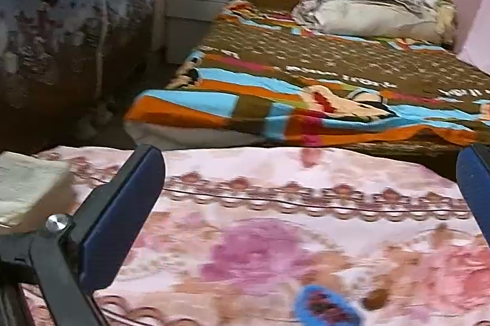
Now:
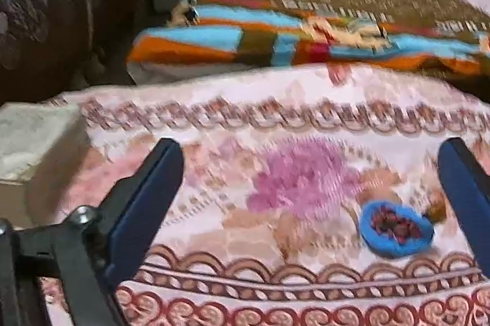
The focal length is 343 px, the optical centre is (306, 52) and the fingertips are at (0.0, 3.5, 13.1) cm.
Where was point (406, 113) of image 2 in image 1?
[370, 199]
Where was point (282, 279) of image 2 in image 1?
out of view
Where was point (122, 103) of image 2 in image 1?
[109, 164]
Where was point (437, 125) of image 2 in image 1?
[400, 211]
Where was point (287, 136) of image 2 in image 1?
[249, 215]
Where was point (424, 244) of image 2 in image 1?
out of view
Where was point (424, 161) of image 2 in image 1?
[378, 247]
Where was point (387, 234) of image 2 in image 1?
[319, 316]
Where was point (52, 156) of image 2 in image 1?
[39, 208]
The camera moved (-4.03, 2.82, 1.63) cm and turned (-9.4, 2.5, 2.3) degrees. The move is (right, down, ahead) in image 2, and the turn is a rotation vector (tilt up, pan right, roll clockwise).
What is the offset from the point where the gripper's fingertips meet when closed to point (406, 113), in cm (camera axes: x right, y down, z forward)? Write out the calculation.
Same point in image 1: (370, 199)
Lens distortion: noticeable, but triangulation still works here
Without the rotation = (370, 199) rotated by (9.4, -2.5, -2.3) degrees = (356, 133)
Shift in x = 356 - 406 = -50 px
Pixels from centre = 356 - 306 = 50 px
Depth = (focal length * move right - pixels from centre * move ahead) / shift = (343 * (-4.03) - 50 * 1.63) / (-50) = (-1382.29 - 81.5) / (-50) = -1463.79 / (-50) = 29.3 cm
Right of the camera ~ 8.9 cm
Down from the camera ~ 5.4 cm
From the fingertips = (right, down, depth) - fingertips = (8.9, 5.4, 29.3) - (0.0, 3.5, 13.1) = (8.9, 1.9, 16.2) cm
Between the fingers? no
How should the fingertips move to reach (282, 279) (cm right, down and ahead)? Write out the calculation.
Same point in image 1: out of view, so can't triangulate
Depth by eye ~ 14.6 cm
Right of the camera ~ -1.2 cm
Down from the camera ~ 11.6 cm
From the fingertips = (right, down, depth) - fingertips = (-1.2, 11.6, 14.6) - (0.0, 3.5, 13.1) = (-1.2, 8.1, 1.5) cm
Between the fingers? no
